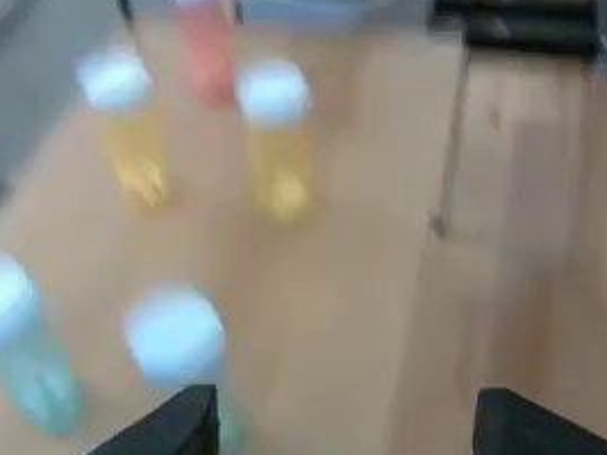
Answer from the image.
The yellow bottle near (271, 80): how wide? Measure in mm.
23 millimeters.
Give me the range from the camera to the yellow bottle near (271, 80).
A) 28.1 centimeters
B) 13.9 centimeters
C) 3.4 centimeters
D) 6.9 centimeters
A
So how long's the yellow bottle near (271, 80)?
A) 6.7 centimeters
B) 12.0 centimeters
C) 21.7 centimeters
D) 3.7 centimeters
A
